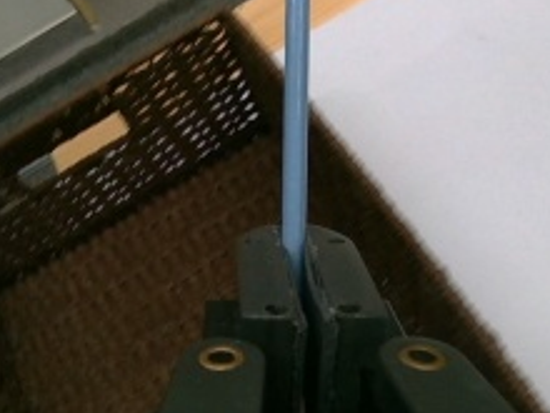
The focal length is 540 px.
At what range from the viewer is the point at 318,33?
0.47 meters

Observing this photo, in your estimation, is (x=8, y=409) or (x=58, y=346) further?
(x=58, y=346)

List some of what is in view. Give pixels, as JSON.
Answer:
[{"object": "hanger", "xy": [293, 91]}]

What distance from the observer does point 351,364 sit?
0.259ft

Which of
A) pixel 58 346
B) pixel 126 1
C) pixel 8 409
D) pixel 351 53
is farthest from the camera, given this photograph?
pixel 126 1

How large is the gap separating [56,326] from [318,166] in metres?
0.22

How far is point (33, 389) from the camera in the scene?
362 millimetres

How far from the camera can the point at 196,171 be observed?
1.381ft

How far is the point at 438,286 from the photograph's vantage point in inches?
8.93

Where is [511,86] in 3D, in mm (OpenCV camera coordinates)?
(168, -85, 407)

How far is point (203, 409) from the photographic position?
61 mm

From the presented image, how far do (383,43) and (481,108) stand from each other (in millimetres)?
97

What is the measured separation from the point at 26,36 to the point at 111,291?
1.19 meters

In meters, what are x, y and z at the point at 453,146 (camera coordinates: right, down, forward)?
(0.125, -0.042, 0.394)

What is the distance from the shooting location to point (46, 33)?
1.36 m

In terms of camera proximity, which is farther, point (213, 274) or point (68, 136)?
point (213, 274)

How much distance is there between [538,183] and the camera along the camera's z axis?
0.37 metres

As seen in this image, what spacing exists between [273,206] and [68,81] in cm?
120.3
